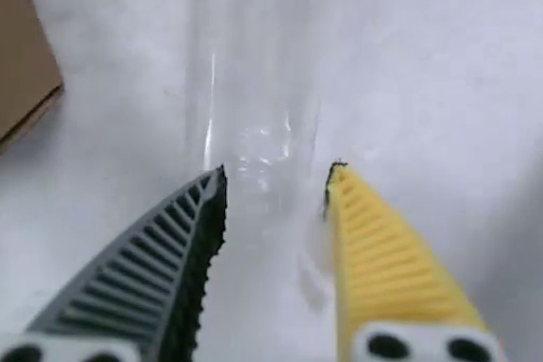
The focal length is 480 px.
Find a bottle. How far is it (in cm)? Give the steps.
Position in the image: (253, 113)
Edges: (189, 42), (317, 45)
Apparent size = sqrt((317 - 189)^2 + (45 - 42)^2) = 128 px
Actual size ≈ 4.6 cm
Distance = focal length * actual size / apparent size = 480 * 4.6 / 128 = 17.2 cm
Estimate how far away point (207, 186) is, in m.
0.121
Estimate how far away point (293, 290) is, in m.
0.224
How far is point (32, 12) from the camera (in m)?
0.169
